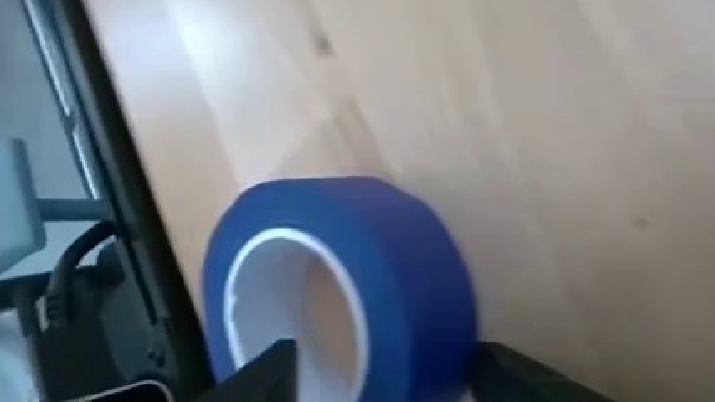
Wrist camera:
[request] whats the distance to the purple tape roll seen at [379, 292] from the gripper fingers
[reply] around 19 mm
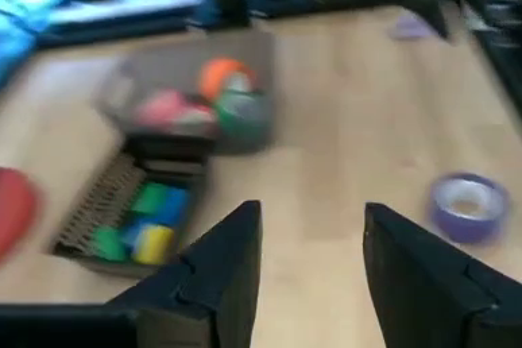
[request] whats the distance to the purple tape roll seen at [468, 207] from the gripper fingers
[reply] around 331 mm
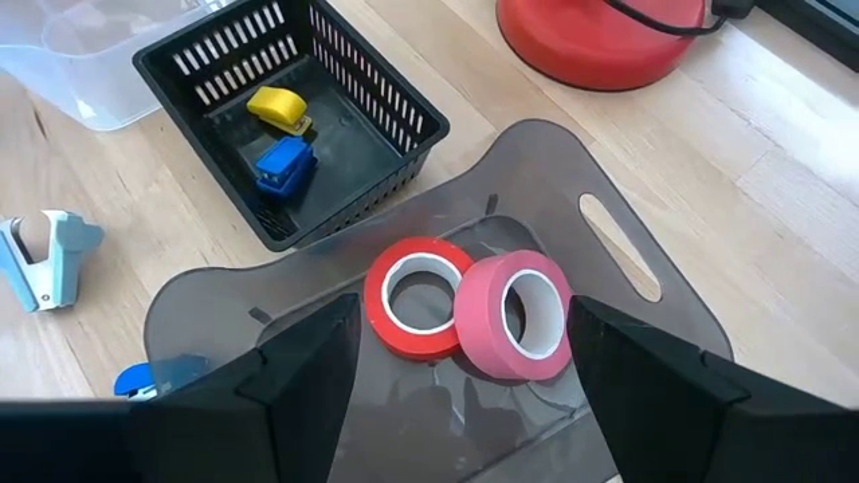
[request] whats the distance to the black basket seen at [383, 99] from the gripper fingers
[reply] around 190 mm
